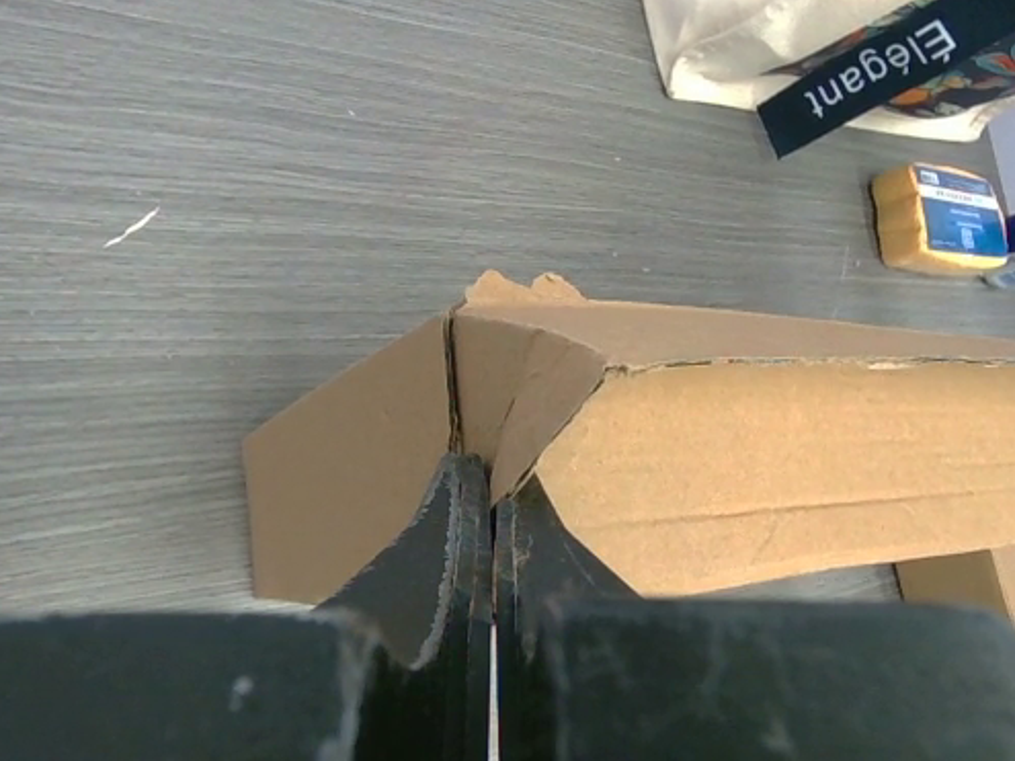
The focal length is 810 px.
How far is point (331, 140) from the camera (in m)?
0.356
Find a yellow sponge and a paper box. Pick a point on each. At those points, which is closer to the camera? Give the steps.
Yellow sponge: at (938, 214), depth ≈ 54.2 cm
Paper box: at (718, 450), depth ≈ 20.1 cm
Compare the depths: 20.1 < 54.2
Closer to the camera: paper box
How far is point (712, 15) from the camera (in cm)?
44.2
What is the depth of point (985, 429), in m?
0.252
